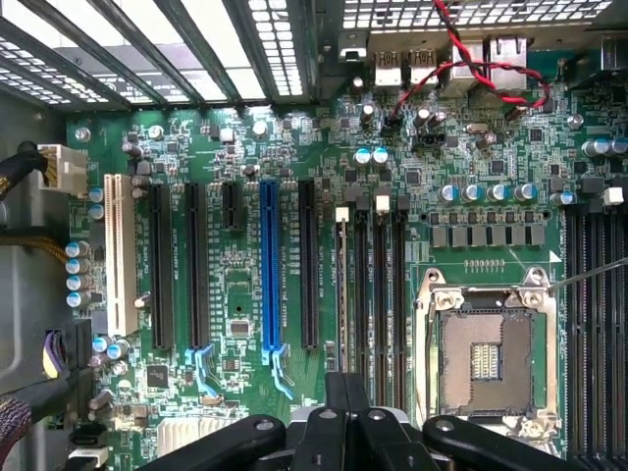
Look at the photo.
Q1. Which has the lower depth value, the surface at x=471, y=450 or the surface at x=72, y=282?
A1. surface at x=471, y=450

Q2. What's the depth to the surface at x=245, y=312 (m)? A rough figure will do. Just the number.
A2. 0.21

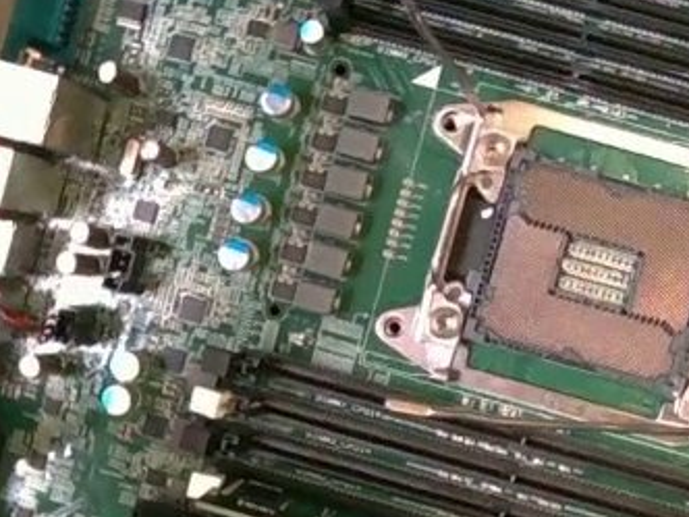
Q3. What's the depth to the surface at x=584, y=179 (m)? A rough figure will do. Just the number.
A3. 0.21

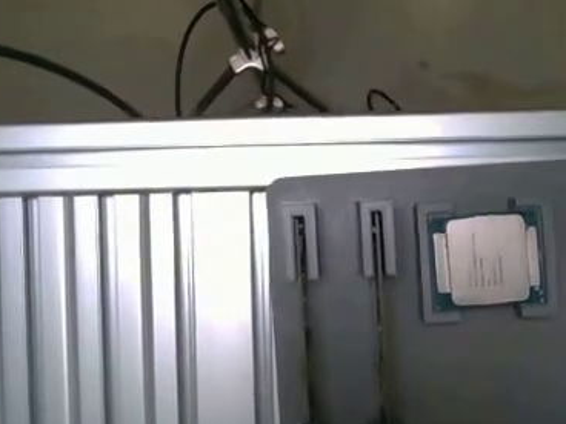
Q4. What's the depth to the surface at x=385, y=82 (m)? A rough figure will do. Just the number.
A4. 1.16

